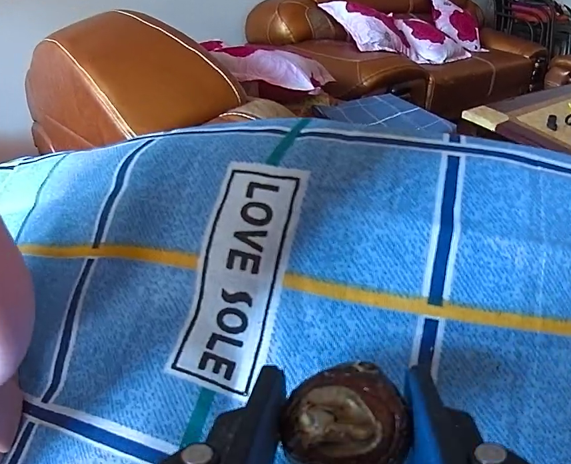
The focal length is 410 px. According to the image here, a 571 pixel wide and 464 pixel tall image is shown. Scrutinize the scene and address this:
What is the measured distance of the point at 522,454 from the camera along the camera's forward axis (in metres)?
0.110

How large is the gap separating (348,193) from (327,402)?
0.093 meters

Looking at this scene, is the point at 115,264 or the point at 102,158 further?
the point at 102,158

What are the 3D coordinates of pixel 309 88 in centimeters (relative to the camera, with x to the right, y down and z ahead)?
(5.9, -41.2, 111.7)

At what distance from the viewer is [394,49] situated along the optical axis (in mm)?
1831

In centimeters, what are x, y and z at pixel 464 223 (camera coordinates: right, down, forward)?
(7.2, -0.5, 15.4)

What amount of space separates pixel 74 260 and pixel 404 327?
0.514 feet

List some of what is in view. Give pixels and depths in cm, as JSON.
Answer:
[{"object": "dark brown fruit", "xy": [347, 433], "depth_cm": 9.0}, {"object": "blue checked cloth", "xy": [522, 253], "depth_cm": 14.5}]

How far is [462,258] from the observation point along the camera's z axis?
149 millimetres

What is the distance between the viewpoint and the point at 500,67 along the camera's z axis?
7.055 feet

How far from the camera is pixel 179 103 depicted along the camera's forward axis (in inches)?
30.08

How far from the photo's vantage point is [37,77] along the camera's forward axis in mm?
1071

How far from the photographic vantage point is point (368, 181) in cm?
16.8

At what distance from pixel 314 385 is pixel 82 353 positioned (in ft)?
0.374

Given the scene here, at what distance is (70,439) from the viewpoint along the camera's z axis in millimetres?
127

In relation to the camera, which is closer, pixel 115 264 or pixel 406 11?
pixel 115 264

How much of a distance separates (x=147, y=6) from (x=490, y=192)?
6.926ft

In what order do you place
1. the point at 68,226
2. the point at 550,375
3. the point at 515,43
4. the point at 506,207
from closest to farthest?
the point at 550,375
the point at 506,207
the point at 68,226
the point at 515,43
